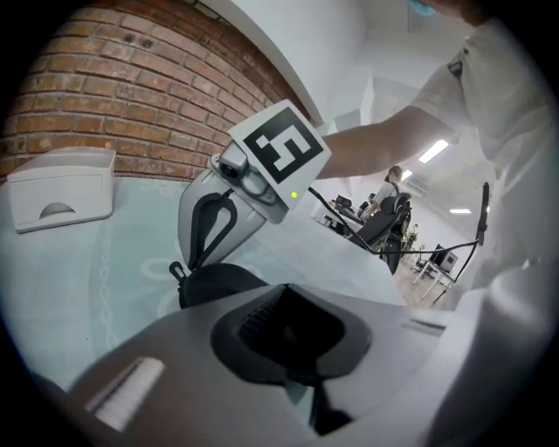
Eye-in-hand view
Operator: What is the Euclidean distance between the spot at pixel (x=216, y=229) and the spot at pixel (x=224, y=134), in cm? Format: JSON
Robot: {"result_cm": 56.6}
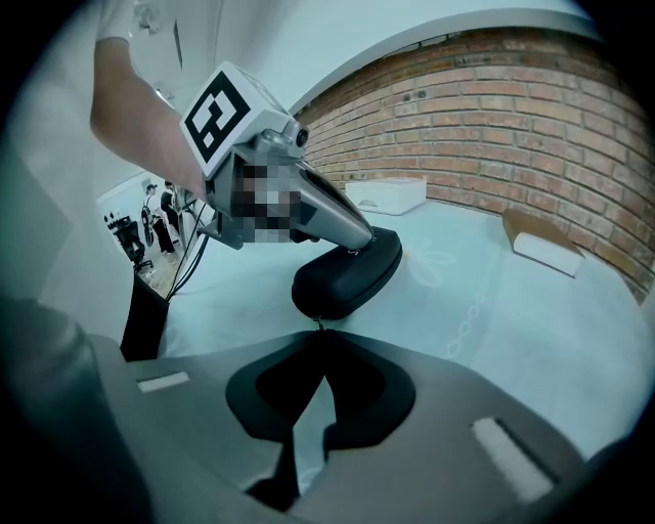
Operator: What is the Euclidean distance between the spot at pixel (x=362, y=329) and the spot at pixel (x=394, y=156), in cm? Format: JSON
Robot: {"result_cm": 77.1}
